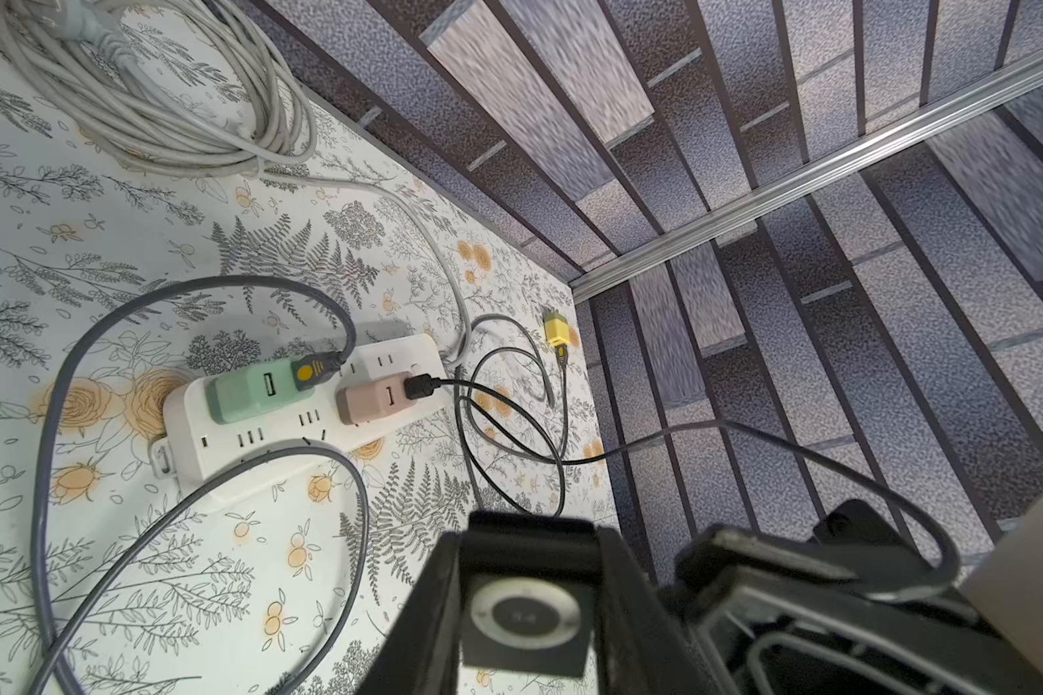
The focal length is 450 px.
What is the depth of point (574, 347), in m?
0.81
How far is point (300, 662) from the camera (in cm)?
28.5
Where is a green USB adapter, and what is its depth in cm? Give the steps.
Location: (255, 391)
Endpoints: (269, 361), (281, 407)
Apparent size = sqrt((281 - 269)^2 + (407 - 361)^2) = 48 px
Actual size: about 2.6 cm
Depth = focal length * actual size / apparent size = 450 * 2.6 / 48 = 24.4 cm
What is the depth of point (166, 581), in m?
0.25
